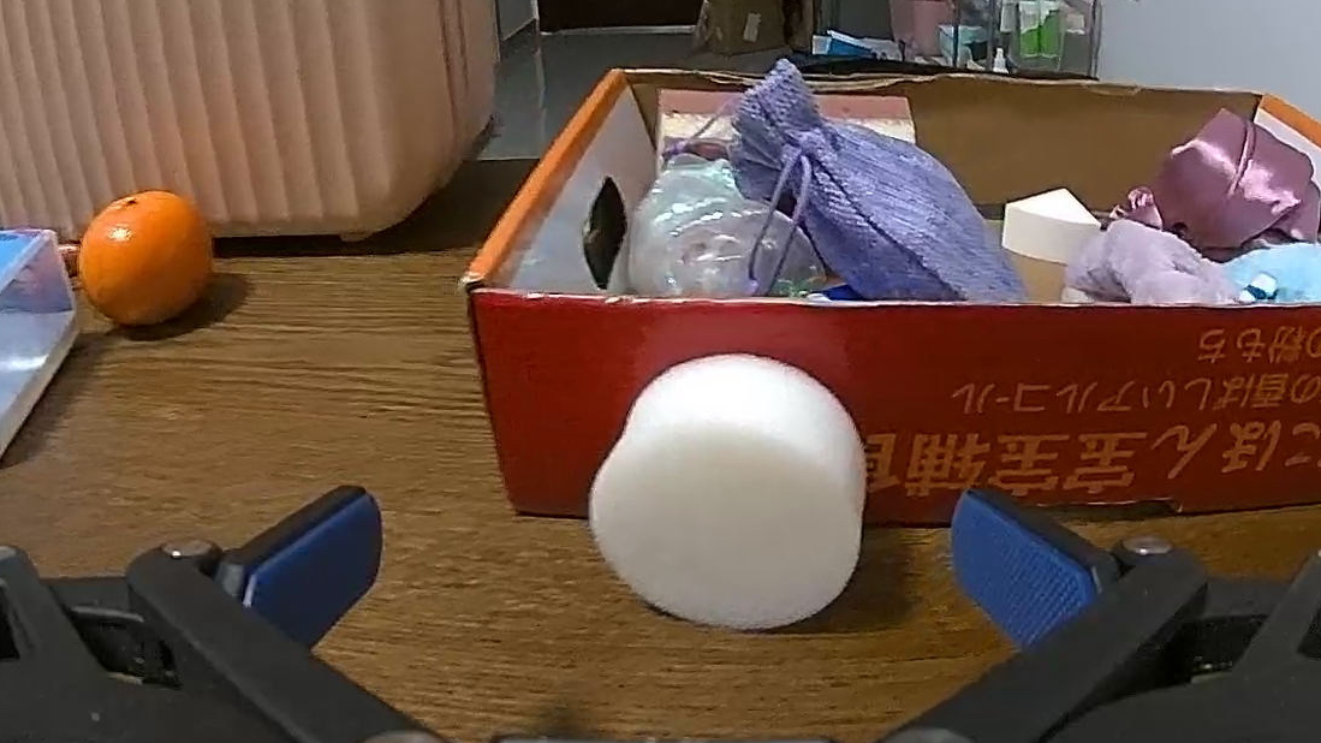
Of the red cardboard box near (1058, 404) and the pink ribbed case near (136, 24), the one in front from the camera's view is the red cardboard box.
Measured across, the white foam puck near (724, 507) comes to 57 millimeters.
